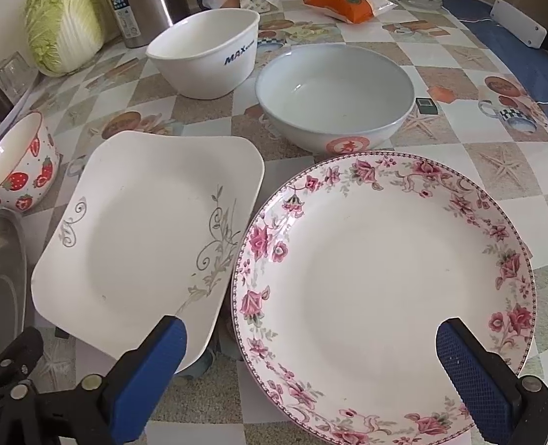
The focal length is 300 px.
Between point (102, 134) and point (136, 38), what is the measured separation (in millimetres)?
225

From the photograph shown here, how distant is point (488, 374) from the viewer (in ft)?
0.197

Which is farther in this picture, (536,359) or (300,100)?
(300,100)

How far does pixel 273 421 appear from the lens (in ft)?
0.470

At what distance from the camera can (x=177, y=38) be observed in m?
0.278

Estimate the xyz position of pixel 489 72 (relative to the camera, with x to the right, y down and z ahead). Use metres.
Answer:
(0.261, -0.192, 0.268)

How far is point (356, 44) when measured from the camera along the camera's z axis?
1.017 feet

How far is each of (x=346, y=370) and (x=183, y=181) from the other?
0.176 meters

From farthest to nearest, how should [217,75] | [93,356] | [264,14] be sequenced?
[264,14], [217,75], [93,356]

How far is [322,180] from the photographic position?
192 millimetres

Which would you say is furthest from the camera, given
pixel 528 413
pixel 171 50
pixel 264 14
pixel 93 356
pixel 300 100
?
pixel 264 14

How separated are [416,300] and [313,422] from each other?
0.094 meters

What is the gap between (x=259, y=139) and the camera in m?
0.247

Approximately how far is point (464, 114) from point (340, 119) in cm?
13.3

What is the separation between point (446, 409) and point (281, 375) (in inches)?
3.71

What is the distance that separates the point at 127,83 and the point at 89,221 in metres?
0.222

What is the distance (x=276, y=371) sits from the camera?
143 millimetres

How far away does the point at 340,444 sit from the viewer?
109mm

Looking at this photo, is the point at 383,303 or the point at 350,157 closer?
the point at 383,303

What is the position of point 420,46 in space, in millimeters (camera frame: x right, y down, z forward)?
(177, -225, 300)

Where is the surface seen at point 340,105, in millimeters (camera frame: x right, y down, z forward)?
(53, -96, 228)

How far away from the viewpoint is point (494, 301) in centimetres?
14.7

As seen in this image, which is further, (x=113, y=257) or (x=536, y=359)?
(x=113, y=257)
